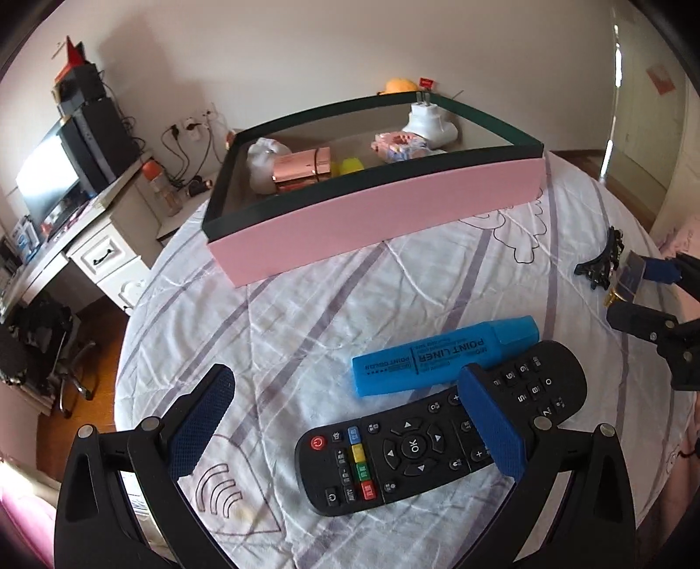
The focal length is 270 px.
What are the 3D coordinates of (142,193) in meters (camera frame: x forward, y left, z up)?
(0.819, 0.817, 0.384)

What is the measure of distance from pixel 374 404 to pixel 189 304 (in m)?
0.160

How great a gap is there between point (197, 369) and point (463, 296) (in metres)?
0.175

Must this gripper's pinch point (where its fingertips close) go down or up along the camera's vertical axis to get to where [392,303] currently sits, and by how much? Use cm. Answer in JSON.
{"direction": "up", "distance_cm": 2.6}

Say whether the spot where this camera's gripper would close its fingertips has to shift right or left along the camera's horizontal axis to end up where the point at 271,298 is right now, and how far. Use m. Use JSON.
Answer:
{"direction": "left", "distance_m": 0.049}

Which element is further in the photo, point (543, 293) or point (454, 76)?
point (454, 76)

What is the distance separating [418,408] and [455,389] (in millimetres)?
19

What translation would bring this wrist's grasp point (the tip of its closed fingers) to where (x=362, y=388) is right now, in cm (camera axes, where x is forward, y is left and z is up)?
(-0.9, -0.9, -1.3)

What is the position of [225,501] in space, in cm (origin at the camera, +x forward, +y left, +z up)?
(9.7, 6.1, -11.0)

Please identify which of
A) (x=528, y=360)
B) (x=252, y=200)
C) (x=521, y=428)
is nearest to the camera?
(x=521, y=428)

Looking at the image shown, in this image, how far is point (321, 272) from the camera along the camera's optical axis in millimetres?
187

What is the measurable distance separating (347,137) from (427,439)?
0.370 meters

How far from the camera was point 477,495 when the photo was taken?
3.26 inches

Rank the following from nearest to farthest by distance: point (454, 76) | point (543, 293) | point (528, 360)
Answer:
point (528, 360) → point (543, 293) → point (454, 76)

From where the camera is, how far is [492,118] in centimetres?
20.5

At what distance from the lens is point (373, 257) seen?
187 mm

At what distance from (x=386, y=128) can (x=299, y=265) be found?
0.278 metres

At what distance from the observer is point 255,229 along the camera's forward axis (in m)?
0.165

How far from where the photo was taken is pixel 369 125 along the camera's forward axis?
0.335 meters

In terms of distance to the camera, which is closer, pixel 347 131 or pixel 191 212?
pixel 347 131

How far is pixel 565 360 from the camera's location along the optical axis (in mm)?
99

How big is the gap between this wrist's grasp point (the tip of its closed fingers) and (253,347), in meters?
0.061

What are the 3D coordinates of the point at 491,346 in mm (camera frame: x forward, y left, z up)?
(117, -73, -29)

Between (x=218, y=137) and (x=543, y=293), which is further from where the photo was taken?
(x=218, y=137)

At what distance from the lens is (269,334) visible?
0.528 ft

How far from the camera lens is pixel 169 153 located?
0.964 metres

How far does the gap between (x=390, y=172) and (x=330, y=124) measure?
23.0 centimetres
